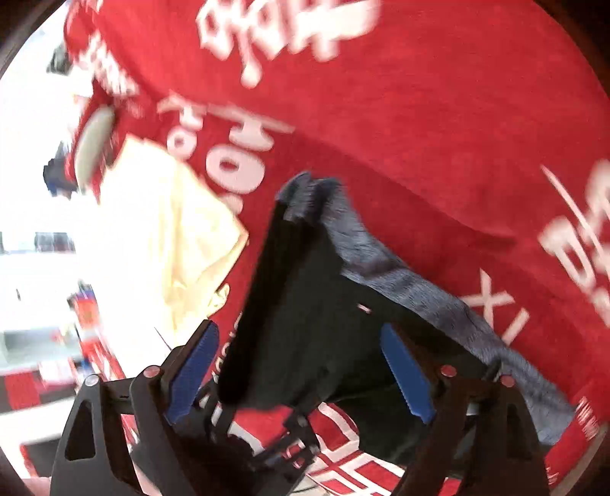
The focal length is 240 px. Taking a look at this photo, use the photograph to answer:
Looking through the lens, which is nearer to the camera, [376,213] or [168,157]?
[376,213]

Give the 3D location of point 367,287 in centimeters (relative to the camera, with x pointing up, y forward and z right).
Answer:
(-3.3, 25.1, 7.6)

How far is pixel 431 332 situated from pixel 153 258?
1.538ft

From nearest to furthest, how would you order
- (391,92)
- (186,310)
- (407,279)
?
(391,92) < (407,279) < (186,310)

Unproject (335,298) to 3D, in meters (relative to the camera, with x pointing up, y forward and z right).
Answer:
(-0.046, 0.258, 0.041)

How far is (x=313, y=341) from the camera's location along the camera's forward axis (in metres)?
0.249

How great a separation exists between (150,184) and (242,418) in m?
0.509

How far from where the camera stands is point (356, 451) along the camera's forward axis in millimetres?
253

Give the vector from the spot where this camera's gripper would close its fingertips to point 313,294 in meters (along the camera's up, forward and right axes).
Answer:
(-0.005, 0.132, 0.015)

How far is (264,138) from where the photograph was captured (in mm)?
325

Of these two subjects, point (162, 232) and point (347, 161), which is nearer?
point (347, 161)

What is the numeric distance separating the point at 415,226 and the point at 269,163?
0.219 meters

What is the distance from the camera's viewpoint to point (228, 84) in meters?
0.209

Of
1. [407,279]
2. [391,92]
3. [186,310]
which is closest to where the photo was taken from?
[391,92]

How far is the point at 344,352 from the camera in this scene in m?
0.242

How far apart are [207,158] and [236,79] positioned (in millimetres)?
202

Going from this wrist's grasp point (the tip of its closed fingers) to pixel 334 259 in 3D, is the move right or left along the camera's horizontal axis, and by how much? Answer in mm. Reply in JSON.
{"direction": "right", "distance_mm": 39}

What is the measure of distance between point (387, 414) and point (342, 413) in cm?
8.3

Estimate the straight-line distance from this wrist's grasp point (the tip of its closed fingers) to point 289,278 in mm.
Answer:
136

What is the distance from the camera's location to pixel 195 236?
0.346 m

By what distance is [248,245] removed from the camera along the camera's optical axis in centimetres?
31.9

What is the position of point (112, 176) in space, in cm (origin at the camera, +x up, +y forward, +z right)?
(27.1, 55.5, -61.9)

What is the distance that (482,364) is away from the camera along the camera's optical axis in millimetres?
189

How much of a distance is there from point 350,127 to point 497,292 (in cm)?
25.5

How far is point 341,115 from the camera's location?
6.98 inches

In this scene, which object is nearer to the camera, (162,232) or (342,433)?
(342,433)

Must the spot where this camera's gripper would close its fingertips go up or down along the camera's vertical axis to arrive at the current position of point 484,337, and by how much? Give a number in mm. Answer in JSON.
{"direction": "down", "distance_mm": 57}
